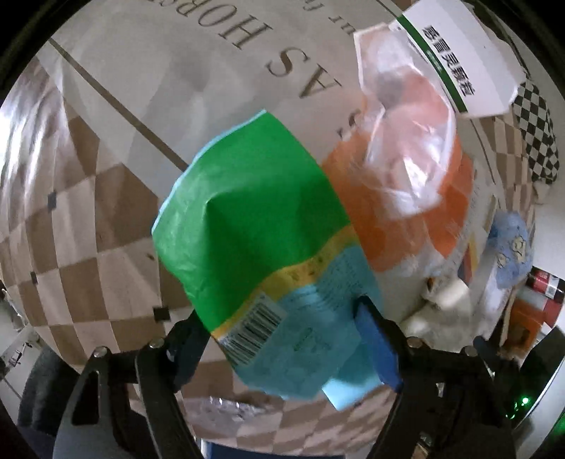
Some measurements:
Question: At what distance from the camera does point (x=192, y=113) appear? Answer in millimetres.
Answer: 96 millimetres

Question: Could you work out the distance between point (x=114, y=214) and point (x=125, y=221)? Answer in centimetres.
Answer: 1.0 centimetres

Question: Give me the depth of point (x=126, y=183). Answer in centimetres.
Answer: 9.6 centimetres

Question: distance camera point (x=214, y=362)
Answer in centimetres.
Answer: 14.1 centimetres

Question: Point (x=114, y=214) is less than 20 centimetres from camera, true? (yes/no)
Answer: Yes

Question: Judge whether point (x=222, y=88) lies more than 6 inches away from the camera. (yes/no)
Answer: No

